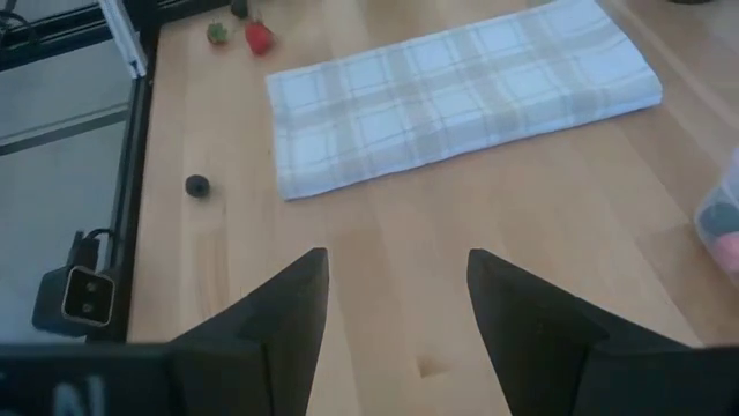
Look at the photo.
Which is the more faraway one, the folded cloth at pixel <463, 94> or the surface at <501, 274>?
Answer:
folded cloth at pixel <463, 94>
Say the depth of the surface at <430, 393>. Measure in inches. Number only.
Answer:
10.3
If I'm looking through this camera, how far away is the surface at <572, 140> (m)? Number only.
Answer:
0.343
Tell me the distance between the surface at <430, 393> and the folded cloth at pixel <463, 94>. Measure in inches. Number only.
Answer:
10.6
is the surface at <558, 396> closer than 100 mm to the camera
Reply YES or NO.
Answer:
YES
